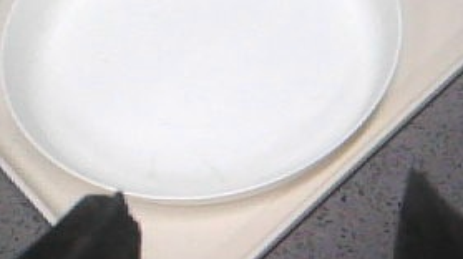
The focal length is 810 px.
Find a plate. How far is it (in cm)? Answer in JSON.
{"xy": [203, 43], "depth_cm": 38.8}
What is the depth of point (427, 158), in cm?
34.7
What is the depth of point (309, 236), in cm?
32.8
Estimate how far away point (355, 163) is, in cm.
34.1
